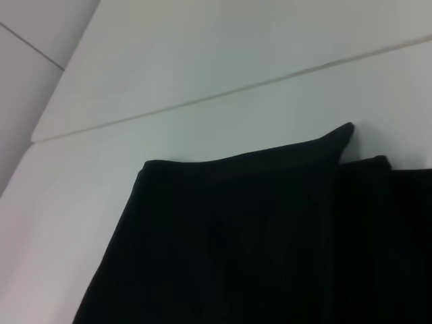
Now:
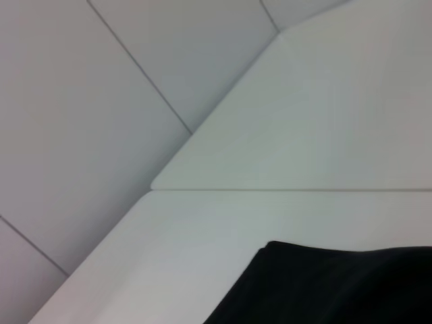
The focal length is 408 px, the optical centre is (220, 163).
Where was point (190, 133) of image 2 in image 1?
[62, 69]
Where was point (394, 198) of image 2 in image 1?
[264, 93]
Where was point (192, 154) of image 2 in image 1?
[67, 92]
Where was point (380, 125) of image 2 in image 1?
[243, 17]
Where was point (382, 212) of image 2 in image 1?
[255, 109]
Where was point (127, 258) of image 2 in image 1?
[21, 223]
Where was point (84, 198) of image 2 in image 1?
out of view
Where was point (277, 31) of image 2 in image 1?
out of view
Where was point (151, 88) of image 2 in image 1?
out of view
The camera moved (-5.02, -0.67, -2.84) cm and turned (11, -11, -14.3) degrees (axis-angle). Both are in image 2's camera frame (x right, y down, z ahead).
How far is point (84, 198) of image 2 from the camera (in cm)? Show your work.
In image 1: out of view, so can't triangulate
Estimated depth ≈ 80.4 cm
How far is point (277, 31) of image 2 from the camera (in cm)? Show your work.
In image 1: out of view, so can't triangulate
Estimated depth ≈ 111.3 cm
